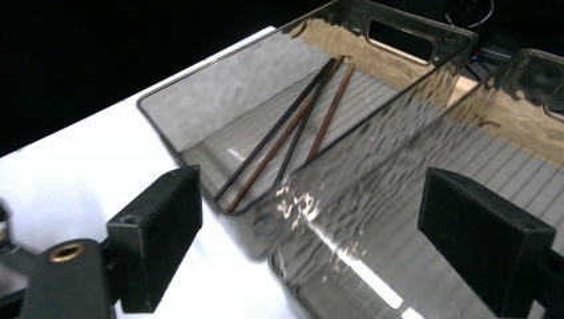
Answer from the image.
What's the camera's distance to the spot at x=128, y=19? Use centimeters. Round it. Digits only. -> 87
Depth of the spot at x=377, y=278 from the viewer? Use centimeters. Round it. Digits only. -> 20
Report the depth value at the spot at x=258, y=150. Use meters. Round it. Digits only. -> 0.29
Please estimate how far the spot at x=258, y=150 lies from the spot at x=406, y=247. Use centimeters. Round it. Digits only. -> 16
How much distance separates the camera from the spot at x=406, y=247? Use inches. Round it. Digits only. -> 8
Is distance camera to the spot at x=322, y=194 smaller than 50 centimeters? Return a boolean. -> true
